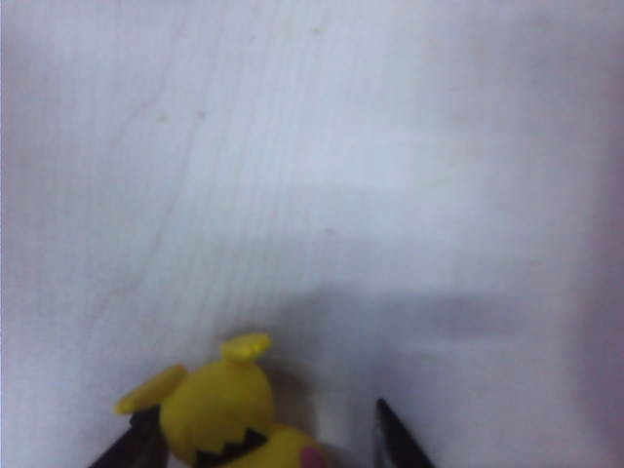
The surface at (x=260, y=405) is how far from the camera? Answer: The distance from the camera to the surface at (x=260, y=405) is 93 mm.
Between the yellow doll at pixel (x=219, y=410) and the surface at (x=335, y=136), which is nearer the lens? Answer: Between the surface at (x=335, y=136) and the yellow doll at pixel (x=219, y=410), the one closer to the camera is the yellow doll at pixel (x=219, y=410).
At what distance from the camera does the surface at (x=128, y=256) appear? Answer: The range from the camera to the surface at (x=128, y=256) is 114 mm.
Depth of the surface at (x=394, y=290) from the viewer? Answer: The photo places the surface at (x=394, y=290) at a depth of 120 mm.
